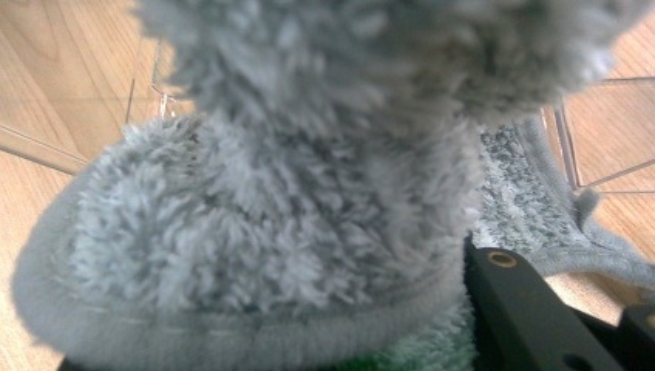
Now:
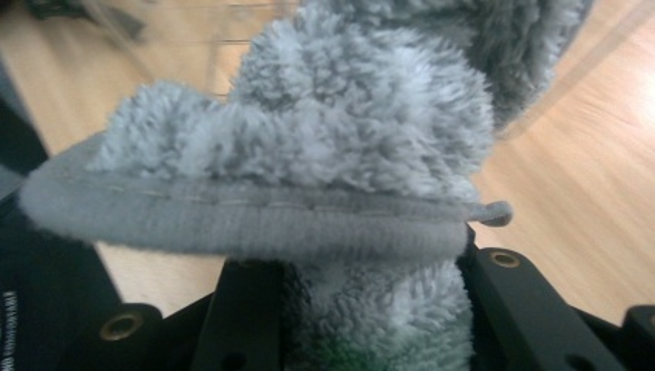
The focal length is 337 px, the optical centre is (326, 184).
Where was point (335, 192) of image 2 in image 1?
moved
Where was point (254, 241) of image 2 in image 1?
moved
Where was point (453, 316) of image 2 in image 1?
moved
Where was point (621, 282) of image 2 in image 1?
out of view
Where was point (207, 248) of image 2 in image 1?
moved
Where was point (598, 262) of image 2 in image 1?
out of view
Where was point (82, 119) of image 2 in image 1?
out of view
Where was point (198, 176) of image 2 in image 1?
moved
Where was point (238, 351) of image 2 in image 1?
on the gripper
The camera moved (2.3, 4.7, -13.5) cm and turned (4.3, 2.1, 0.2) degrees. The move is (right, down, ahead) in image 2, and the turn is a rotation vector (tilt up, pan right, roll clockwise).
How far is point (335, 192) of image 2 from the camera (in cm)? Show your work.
Same point in image 1: it moved, so can't triangulate
Estimated depth ≈ 5.7 cm
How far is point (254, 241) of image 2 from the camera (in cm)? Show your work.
Same point in image 1: it moved, so can't triangulate
Estimated depth ≈ 5.5 cm
